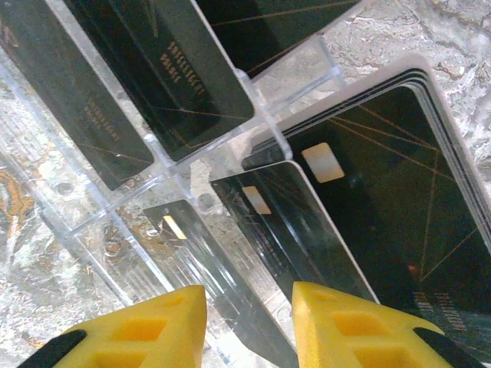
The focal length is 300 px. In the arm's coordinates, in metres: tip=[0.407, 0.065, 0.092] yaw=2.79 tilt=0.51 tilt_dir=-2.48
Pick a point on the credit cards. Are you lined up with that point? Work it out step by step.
Credit cards: at (383, 222)
Going straight down, the gripper lands at: (209, 247)
Offset right in the image ≈ 0.031 m
Offset up in the image ≈ 0.024 m
Image right, in the arm's axes = (cos(yaw), sin(yaw)) = (cos(2.79), sin(2.79)) = (-0.939, 0.344)
Image up, in the arm's axes = (-sin(yaw), cos(yaw)) = (-0.344, -0.939)
Move = offset right · image right + offset up · image up = 0.031 · (-0.939, 0.344) + 0.024 · (-0.344, -0.939) = (-0.037, -0.012) m
New position = tip + move = (0.407, 0.065) + (-0.037, -0.012) = (0.370, 0.053) m
Length of the move = √((-0.037)² + (-0.012)²) = 0.039 m
Lined up (within 0.02 m)? 0.039 ≥ 0.02, so no
